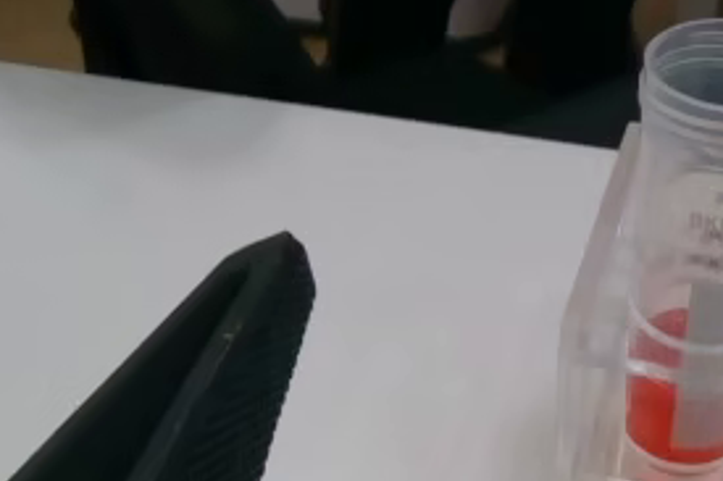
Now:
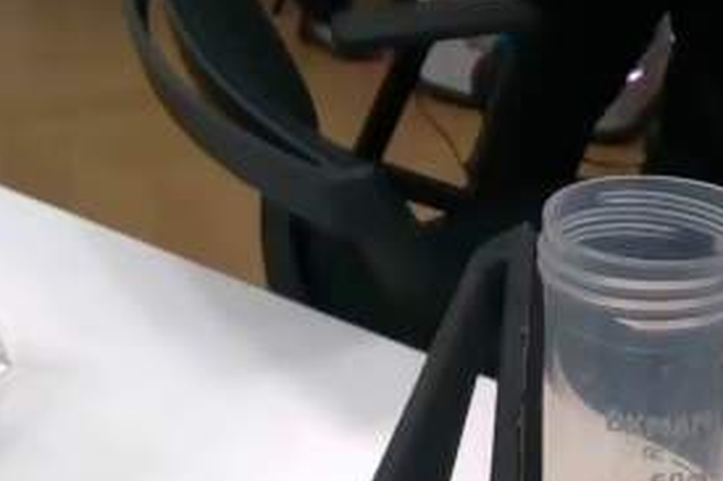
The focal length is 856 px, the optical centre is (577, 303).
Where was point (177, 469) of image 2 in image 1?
out of view
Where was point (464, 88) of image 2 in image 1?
[311, 15]
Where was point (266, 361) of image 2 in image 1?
[78, 126]
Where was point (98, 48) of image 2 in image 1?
out of view
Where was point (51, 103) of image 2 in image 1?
out of view
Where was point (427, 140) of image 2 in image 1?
hidden
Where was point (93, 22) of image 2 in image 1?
out of view
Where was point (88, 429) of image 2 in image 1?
out of view
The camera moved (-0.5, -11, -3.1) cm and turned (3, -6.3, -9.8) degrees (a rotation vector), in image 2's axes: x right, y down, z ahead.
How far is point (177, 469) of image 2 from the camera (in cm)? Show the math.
In image 1: out of view, so can't triangulate
Depth ≈ 34.7 cm
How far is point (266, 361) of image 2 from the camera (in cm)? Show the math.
In image 1: (78, 126)
Lens distortion: small
Without the rotation = (78, 126) rotated by (-3, 6.3, 9.8) degrees = (232, 111)
Disparity in y = 111 − 361 = -250 px
Pixels from centre = 111 − 303 = -192 px
Depth = (focal length × move down − pixels from centre × move ahead) ÷ disparity = (856 × (-11) − (-192) × (-3.1)) ÷ (-250) = (-9416 − 595.2) ÷ (-250) = -10011.2 ÷ (-250) = 40.0 cm
